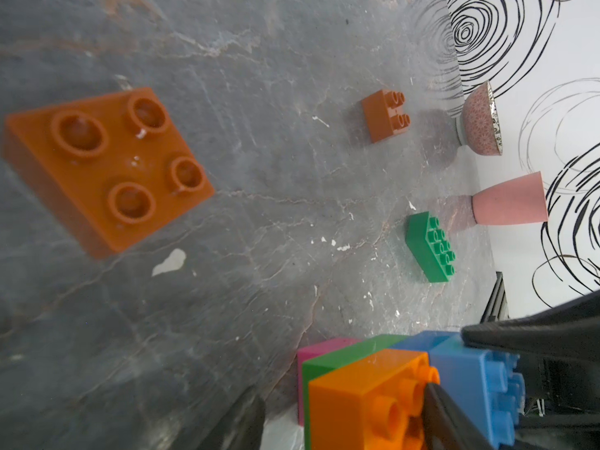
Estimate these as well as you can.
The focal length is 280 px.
fingertip advance needed to reach the loose green brick near 427,247 - 15.0cm.
end effector tip to the brown brick near 105,166 distance - 9.1cm.
hand lateral shift for the loose green brick near 427,247 - 7.7cm right.
